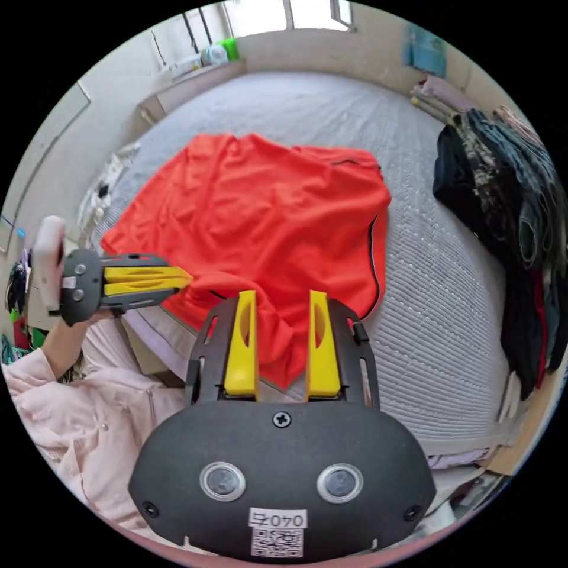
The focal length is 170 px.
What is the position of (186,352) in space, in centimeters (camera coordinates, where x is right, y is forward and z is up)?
(-17.5, 25.2, -10.9)

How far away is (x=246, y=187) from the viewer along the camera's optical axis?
0.983 ft

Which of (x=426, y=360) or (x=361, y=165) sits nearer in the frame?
(x=426, y=360)

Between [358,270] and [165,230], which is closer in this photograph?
[358,270]

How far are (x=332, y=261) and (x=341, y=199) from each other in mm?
112

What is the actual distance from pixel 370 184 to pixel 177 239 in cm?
38.1

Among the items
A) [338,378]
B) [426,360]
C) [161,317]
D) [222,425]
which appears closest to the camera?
[222,425]

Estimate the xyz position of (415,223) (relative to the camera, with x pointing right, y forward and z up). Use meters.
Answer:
(0.268, 0.264, 0.138)

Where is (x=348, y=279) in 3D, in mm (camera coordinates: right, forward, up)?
(83, 211, 15)

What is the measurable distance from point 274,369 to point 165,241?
0.328 metres

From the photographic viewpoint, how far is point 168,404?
313mm

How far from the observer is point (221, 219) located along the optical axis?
284 millimetres

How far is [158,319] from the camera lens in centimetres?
27.2

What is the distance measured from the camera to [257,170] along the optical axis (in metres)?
0.309

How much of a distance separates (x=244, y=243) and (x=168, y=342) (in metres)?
0.235

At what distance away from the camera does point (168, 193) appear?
330mm

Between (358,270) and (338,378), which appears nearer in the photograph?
(338,378)

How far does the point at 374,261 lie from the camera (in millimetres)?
235

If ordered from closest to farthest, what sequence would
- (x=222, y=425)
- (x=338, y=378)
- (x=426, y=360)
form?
(x=222, y=425)
(x=338, y=378)
(x=426, y=360)

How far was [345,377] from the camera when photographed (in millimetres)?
62

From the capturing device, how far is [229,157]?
33.4 cm

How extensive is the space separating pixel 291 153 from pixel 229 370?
0.402 m

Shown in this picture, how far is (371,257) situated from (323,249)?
8.2 cm
